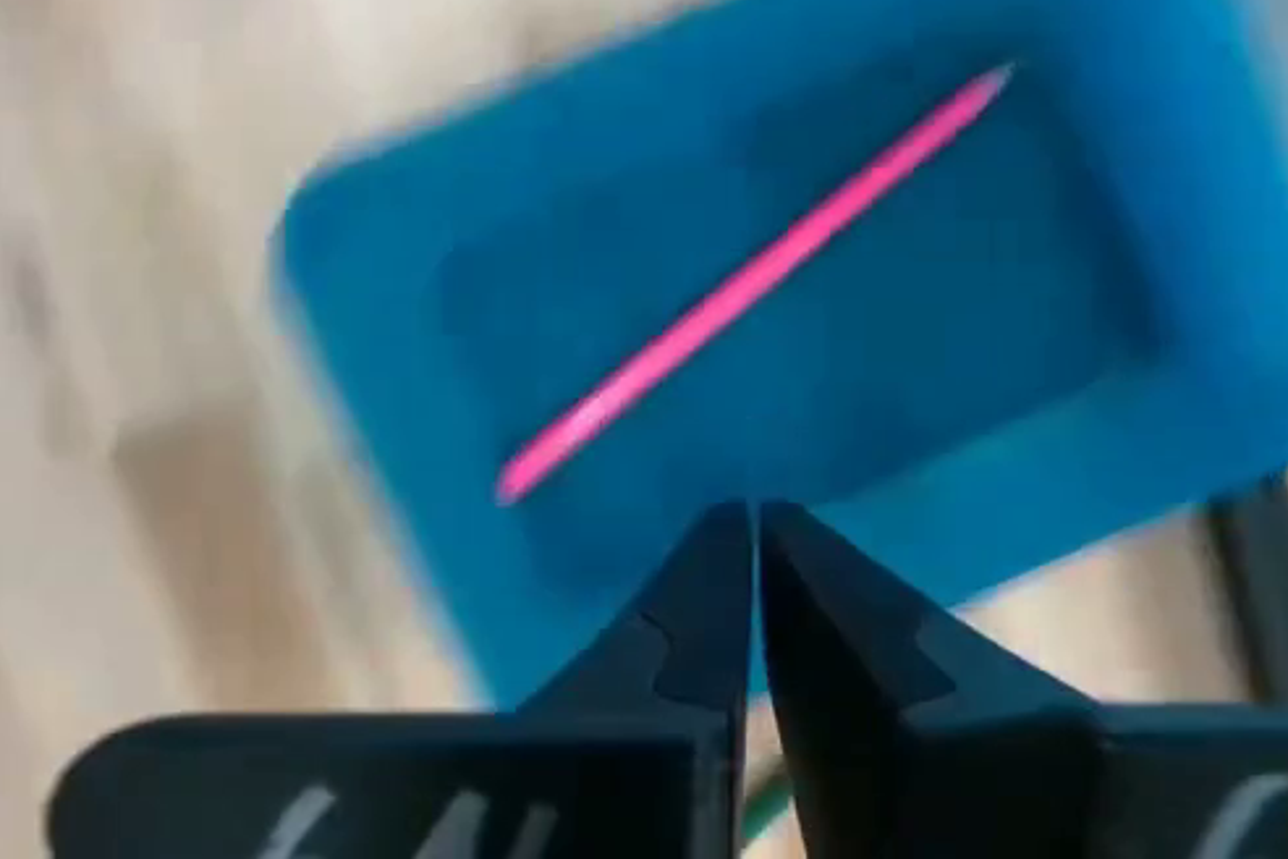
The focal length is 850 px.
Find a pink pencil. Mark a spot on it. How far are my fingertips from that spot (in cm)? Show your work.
Where the fingertips would meet: pixel (759, 535), depth ≈ 10.9 cm
Pink pencil: pixel (747, 286), depth ≈ 21.8 cm
Forward = object depth − fingertip depth = 21.8 − 10.9 = 10.9 cm
Right of the fingertips ≈ 0.7 cm
Down from the fingertips ≈ -4.5 cm
Straight-line distance = √(forward² + right² + down²) = √(10.9² + 0.7² + (-4.5)²) = 11.8 cm
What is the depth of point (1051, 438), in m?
0.221
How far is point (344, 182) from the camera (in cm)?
20.3
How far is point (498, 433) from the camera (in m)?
0.220
